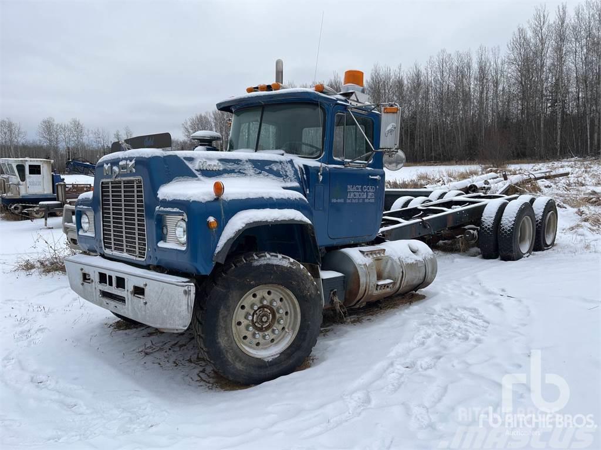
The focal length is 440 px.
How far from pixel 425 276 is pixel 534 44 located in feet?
155

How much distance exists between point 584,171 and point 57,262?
18.9 meters

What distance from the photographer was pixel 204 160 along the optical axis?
395cm

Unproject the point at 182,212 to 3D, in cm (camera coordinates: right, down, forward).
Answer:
(-91, -9, 338)

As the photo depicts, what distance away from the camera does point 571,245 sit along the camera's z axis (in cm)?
889

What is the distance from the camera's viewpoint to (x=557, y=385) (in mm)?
3154

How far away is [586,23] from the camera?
41250 millimetres

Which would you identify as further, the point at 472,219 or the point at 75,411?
the point at 472,219

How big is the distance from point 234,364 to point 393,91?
5410 centimetres

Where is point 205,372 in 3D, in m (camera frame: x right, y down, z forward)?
(-0.88, 1.36, 4.04)

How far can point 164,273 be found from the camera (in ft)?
11.8

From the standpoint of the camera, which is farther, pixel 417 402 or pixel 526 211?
pixel 526 211

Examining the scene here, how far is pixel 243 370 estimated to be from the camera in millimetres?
3619

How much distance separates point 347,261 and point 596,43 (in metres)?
48.0

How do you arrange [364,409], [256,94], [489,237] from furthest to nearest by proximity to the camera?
[489,237]
[256,94]
[364,409]

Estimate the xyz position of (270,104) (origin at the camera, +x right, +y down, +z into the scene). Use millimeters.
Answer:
(-334, -1358, 4941)

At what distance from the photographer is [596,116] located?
4097 centimetres

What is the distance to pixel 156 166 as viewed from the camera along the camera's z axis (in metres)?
3.68

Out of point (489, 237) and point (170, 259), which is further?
point (489, 237)

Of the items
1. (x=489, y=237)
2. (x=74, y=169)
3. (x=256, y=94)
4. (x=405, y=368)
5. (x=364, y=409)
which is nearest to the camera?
(x=364, y=409)

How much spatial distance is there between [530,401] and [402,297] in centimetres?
296

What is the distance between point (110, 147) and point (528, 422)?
4591 mm

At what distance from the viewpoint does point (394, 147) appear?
484 centimetres
